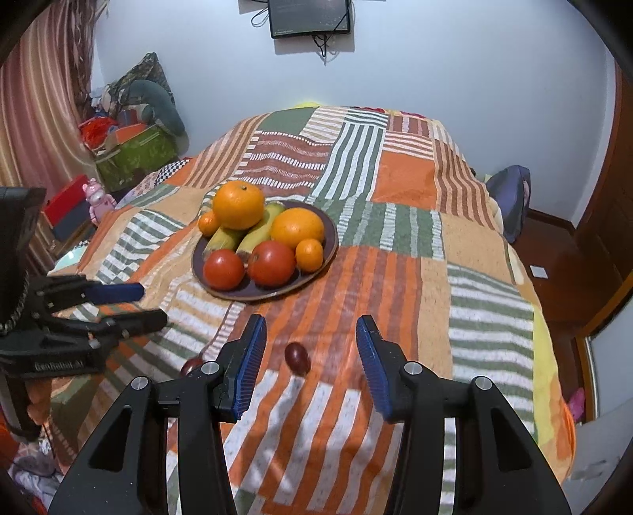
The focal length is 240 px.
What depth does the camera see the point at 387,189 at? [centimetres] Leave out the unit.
40.1
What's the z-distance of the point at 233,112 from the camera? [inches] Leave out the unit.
48.2
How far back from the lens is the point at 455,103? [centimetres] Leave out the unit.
91.8
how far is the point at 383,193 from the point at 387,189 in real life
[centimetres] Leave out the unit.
1.4
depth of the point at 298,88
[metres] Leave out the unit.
1.075
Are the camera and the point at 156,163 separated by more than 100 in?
No
